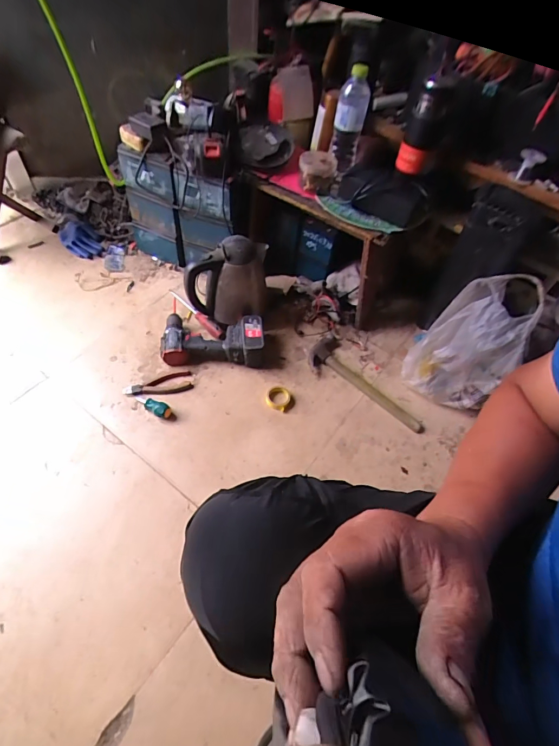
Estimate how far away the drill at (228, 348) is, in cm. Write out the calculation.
Edges: (161, 339), (264, 342)
Real size parallel to the image plane ≈ 25.3 cm
Size in the image = √((264 − 161)² + (342 − 339)²) = 103 px
Focal length ≈ 400 px
Distance from the camera = focal length × real size ÷ size in the image = 400 × 25.3 ÷ 103 = 98.3 cm
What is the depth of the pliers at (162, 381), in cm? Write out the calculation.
Edges: (123, 391), (192, 377)
Real size parallel to the image plane ≈ 16.2 cm
Size in the image = √((192 − 123)² + (391 − 377)²) = 70 px
Distance from the camera = focal length × real size ÷ size in the image = 400 × 16.2 ÷ 70 = 92.6 cm
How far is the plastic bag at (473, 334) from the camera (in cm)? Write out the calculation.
Edges: (536, 277), (426, 398)
Real size parallel to the image plane ≈ 36.5 cm
Size in the image = √((536 − 426)² + (398 − 277)²) = 164 px
Distance from the camera = focal length × real size ÷ size in the image = 400 × 36.5 ÷ 164 = 89.0 cm
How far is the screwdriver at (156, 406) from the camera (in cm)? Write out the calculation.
Edges: (135, 396), (172, 416)
Real size parallel to the image plane ≈ 9.2 cm
Size in the image = √((172 − 135)² + (416 − 396)²) = 42 px
Distance from the camera = focal length × real size ÷ size in the image = 400 × 9.2 ÷ 42 = 87.6 cm
